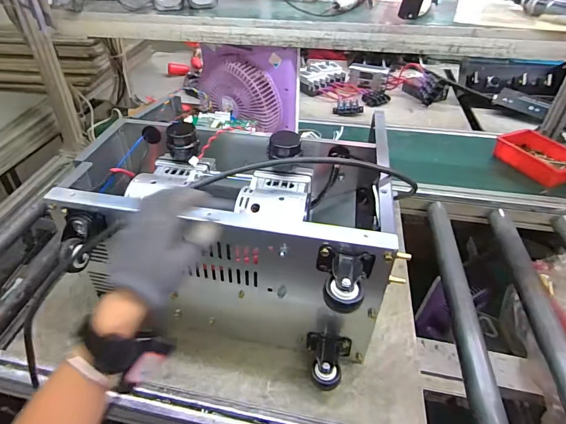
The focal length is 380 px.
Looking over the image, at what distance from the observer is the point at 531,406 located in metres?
0.85

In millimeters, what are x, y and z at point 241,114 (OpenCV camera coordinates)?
(-116, -268, 1015)

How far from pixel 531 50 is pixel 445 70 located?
103.4 cm

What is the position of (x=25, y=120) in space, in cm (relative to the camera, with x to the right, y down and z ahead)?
(-85.7, -30.3, 118.0)

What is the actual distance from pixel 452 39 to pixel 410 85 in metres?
0.71

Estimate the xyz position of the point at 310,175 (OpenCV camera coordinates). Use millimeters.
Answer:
(46, -64, 647)

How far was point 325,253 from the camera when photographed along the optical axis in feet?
1.60

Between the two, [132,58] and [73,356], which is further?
[132,58]

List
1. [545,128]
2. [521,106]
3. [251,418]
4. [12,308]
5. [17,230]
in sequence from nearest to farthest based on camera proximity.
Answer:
[251,418] < [12,308] < [17,230] < [545,128] < [521,106]

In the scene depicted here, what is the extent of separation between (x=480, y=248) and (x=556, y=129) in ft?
1.99

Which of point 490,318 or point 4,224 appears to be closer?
point 4,224

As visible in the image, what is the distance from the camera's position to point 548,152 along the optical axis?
113.7 cm

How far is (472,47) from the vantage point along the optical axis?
0.83m

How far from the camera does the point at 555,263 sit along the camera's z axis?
1036 millimetres

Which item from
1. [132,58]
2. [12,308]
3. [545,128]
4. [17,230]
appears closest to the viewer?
[12,308]

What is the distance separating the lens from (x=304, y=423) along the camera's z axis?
58.4cm

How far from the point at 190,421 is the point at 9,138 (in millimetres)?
1061

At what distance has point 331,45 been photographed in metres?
0.85

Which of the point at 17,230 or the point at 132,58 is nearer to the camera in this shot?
the point at 17,230

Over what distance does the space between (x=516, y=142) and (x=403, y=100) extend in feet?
1.46

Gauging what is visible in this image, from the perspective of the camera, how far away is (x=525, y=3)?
0.88 m

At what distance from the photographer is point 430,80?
1407mm

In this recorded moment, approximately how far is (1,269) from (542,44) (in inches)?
65.26
